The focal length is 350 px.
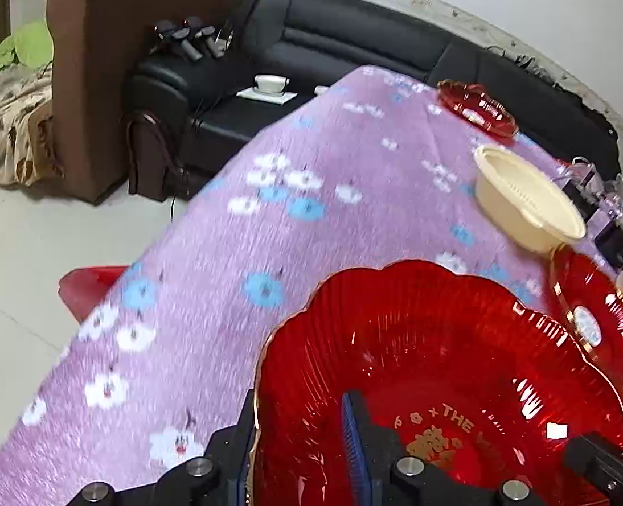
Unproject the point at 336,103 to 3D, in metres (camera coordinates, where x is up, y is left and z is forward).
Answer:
(0.179, -0.029, 0.392)

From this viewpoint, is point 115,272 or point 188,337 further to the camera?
point 115,272

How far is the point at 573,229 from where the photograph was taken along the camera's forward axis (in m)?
0.292

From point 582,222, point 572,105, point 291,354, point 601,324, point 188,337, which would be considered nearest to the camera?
point 291,354

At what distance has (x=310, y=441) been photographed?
11.8 cm

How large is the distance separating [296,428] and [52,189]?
163.3cm

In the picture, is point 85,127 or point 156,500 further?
point 85,127

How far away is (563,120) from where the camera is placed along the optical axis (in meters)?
1.173

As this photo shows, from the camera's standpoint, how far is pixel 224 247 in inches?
7.81

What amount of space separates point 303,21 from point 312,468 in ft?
5.117

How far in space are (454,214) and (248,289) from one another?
21.2 cm

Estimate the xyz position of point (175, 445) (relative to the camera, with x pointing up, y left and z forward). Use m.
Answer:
(-0.076, 0.056, 0.118)

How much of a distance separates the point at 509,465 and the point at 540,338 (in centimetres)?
7.6

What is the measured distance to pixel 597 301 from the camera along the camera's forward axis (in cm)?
28.1

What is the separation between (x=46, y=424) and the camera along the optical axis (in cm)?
10.7

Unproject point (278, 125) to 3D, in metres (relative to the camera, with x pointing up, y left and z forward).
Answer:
(0.125, 0.031, 0.325)

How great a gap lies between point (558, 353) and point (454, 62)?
1.405 meters

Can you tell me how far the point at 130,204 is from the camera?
1263mm

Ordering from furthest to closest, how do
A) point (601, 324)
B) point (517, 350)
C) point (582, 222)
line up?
1. point (582, 222)
2. point (601, 324)
3. point (517, 350)

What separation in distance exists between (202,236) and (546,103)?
1.594 metres

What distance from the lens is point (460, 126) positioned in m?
0.501

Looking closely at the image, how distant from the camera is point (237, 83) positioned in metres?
1.192

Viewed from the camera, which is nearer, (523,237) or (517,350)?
(517,350)
